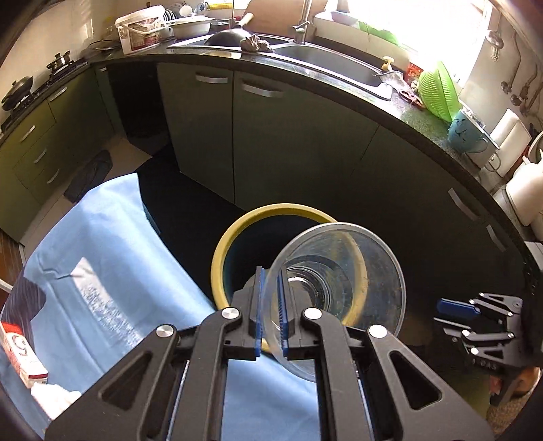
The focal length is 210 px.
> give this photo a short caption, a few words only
robot gripper at work in a kitchen
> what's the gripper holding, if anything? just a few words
a clear plastic cup
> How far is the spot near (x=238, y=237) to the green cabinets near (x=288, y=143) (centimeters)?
36.1 centimetres.
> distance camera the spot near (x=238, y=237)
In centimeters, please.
31.4 centimetres.
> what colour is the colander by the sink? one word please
green
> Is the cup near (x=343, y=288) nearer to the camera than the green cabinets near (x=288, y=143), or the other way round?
The cup.
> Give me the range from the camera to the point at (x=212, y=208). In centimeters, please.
102.5 centimetres.
